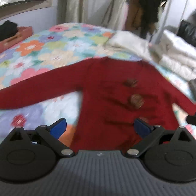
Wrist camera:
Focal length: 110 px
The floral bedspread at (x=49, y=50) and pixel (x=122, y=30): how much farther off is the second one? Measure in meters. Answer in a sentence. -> Pixel (x=122, y=30) is more remote from the camera than the floral bedspread at (x=49, y=50) by 0.540 m.
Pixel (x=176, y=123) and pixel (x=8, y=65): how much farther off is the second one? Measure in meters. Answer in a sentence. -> Pixel (x=8, y=65) is more remote from the camera than pixel (x=176, y=123) by 0.068 m.
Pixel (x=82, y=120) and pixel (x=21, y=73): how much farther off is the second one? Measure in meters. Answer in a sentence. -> Pixel (x=21, y=73) is more remote from the camera than pixel (x=82, y=120) by 0.078 m.
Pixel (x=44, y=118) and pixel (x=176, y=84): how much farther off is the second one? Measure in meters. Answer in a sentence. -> Pixel (x=176, y=84) is more remote from the camera than pixel (x=44, y=118) by 0.202 m.
